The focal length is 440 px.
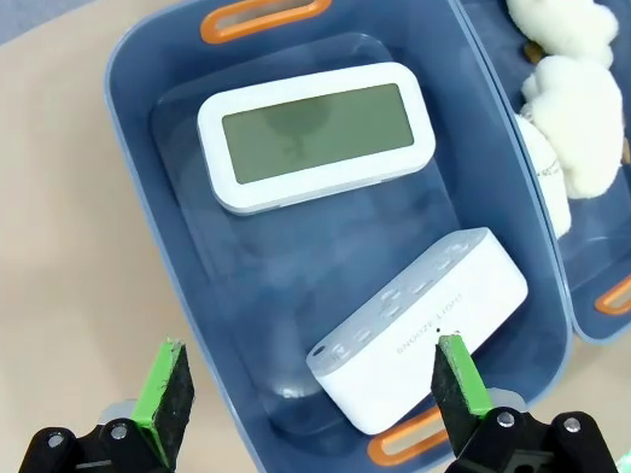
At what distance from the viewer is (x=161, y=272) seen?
28.3 centimetres

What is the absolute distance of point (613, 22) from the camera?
28.3 centimetres

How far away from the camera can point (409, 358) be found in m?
0.229

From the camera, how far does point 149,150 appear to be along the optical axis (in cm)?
24.5

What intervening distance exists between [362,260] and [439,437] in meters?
0.131

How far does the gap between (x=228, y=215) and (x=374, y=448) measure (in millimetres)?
176

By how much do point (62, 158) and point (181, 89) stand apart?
0.324 ft

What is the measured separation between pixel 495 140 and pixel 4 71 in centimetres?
35.5

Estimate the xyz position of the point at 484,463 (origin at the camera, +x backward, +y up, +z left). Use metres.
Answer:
(-0.080, -0.048, -0.036)

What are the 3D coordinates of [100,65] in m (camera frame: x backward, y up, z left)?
(-0.275, 0.124, 0.156)

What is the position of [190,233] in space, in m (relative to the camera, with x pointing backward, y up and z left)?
(-0.279, 0.002, 0.082)

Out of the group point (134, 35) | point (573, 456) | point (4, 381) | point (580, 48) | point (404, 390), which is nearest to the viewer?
point (573, 456)

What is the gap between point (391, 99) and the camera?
0.254 metres

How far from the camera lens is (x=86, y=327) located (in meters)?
0.272

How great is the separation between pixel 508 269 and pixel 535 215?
3.6 centimetres

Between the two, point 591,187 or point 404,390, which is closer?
point 404,390

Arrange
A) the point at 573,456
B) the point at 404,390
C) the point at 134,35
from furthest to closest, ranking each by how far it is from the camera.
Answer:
the point at 404,390 > the point at 134,35 > the point at 573,456

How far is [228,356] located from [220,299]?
5.1 centimetres

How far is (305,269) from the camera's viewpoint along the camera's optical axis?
29.6 cm

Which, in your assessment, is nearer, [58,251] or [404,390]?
[404,390]

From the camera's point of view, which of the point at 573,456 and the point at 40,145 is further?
the point at 40,145

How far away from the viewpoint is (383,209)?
30.7 cm

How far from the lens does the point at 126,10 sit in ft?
0.915
